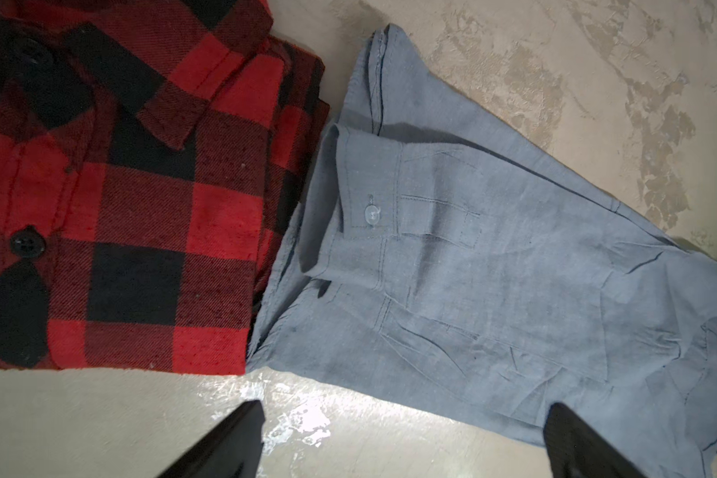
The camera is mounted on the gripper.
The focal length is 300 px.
wrist cam up-down from the gripper's centerline to the folded plaid shirt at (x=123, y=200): 4.1 cm up
the folded plaid shirt lateral position vs fingertips: 14.1 cm left
